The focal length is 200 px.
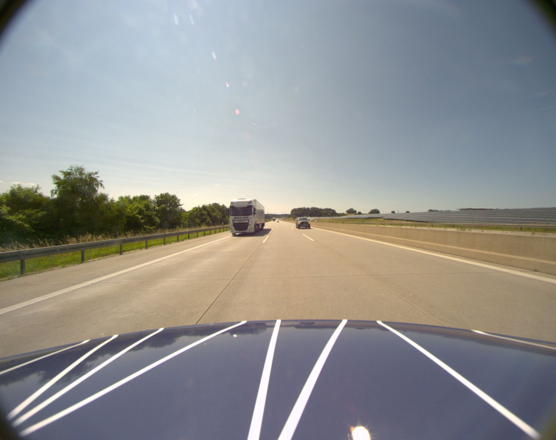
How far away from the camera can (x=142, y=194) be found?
4723 cm

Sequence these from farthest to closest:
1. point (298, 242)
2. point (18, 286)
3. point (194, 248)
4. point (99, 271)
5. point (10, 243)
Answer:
point (10, 243) > point (298, 242) > point (194, 248) > point (99, 271) > point (18, 286)

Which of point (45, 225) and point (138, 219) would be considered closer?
point (45, 225)

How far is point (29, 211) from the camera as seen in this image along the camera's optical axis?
2227 centimetres

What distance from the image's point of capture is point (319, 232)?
21589 millimetres

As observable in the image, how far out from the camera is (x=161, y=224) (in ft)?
153

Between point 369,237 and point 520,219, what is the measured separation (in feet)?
187

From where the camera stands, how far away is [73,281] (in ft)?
19.5

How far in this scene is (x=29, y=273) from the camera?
699cm

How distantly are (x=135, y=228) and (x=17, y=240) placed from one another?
52.1 ft

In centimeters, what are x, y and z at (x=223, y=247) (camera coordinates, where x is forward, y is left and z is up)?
(1231, 351, -160)

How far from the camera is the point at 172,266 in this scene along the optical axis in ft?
24.6

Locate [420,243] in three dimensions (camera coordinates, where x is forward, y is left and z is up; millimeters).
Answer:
(9190, -6671, -980)

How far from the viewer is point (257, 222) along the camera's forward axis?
78.0ft

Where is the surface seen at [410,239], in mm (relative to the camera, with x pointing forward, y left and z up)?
(9957, -6682, -896)

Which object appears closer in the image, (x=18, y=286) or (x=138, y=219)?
(x=18, y=286)

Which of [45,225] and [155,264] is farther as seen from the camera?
[45,225]

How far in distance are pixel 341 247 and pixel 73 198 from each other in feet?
113

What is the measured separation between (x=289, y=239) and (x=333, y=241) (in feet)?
12.4

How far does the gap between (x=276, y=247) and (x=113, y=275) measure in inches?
288

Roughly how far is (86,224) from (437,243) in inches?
1467

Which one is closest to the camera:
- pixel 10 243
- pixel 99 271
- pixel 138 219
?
pixel 99 271

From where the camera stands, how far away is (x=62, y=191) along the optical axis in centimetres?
2464
